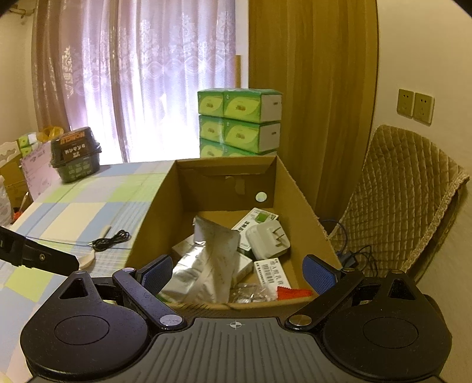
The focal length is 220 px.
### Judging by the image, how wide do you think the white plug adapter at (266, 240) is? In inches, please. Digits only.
2.5

